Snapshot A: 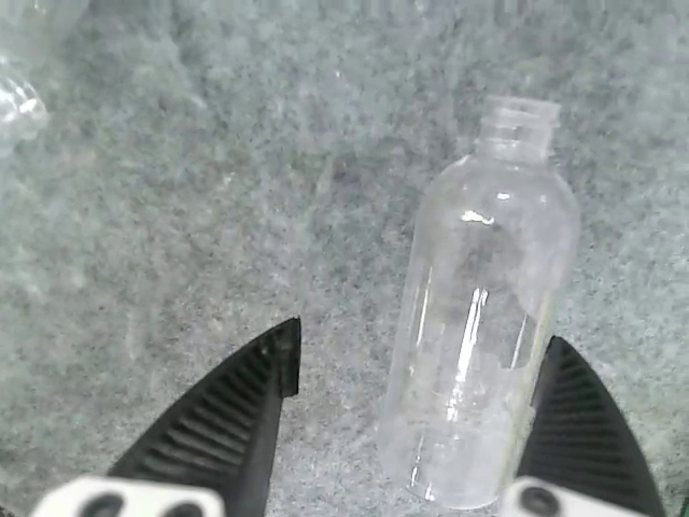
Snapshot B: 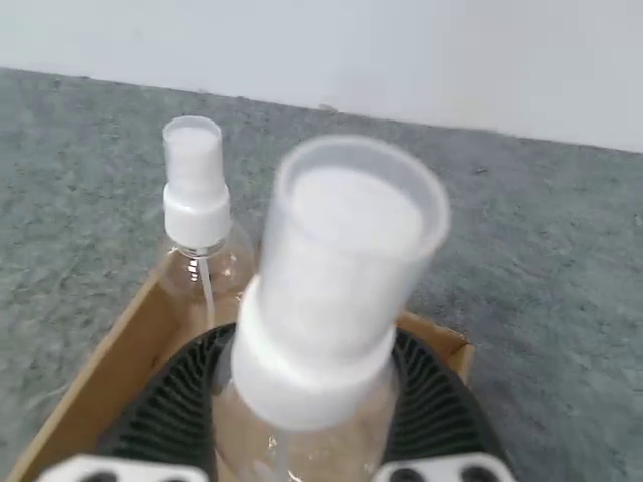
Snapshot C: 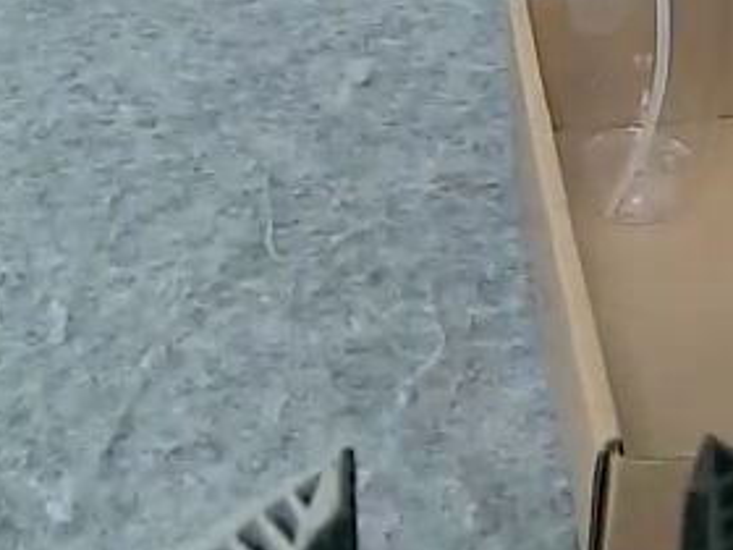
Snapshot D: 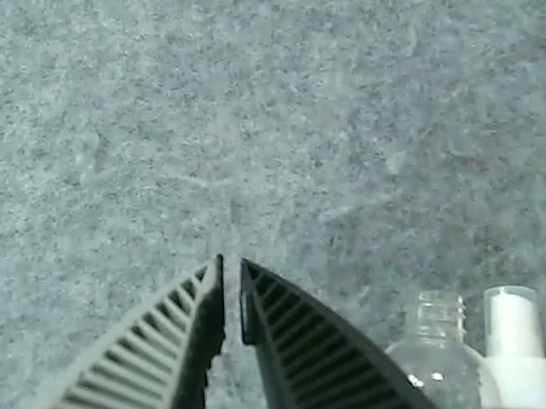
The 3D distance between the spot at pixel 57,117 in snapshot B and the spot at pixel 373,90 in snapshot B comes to 25 centimetres.
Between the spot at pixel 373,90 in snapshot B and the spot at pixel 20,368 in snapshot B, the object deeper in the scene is the spot at pixel 373,90 in snapshot B.
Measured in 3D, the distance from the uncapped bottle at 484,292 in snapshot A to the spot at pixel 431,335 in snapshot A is 2 centimetres.
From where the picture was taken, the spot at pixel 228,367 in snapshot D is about 19 centimetres away.
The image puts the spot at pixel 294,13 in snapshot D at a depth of 22 centimetres.
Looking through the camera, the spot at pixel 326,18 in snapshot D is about 21 centimetres away.
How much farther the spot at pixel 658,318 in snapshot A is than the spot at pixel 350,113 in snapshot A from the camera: 4 centimetres.
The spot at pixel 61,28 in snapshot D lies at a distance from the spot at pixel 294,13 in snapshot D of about 9 centimetres.
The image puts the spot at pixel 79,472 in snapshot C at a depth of 32 centimetres.
